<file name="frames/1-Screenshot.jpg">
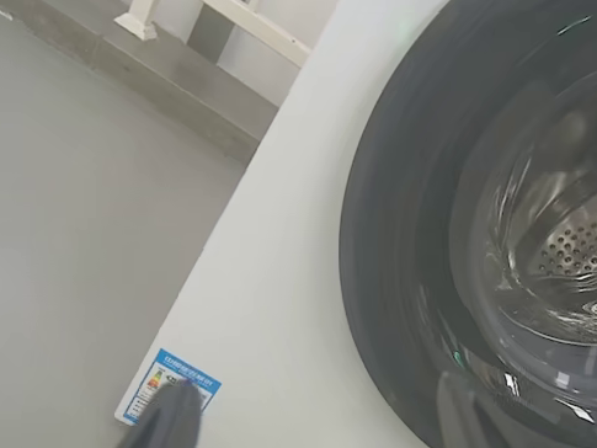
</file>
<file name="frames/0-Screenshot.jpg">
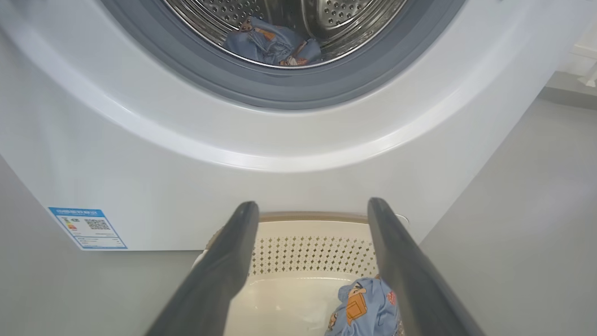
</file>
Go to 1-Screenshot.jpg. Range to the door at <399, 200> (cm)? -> 44 cm
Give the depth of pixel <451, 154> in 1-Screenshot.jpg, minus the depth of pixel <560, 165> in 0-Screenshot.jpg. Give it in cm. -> -40 cm
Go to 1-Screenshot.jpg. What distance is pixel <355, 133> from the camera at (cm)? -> 46 cm
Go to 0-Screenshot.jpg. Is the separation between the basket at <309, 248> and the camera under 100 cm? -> yes
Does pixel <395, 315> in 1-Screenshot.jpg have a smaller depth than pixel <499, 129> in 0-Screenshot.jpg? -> no
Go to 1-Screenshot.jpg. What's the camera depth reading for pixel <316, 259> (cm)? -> 50 cm
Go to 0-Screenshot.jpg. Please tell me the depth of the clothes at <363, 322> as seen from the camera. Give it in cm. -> 32 cm
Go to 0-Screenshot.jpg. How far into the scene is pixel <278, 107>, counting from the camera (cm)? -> 31 cm
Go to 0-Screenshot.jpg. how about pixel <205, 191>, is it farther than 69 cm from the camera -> no
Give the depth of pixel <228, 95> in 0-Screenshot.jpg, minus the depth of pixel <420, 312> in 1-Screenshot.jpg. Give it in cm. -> -18 cm
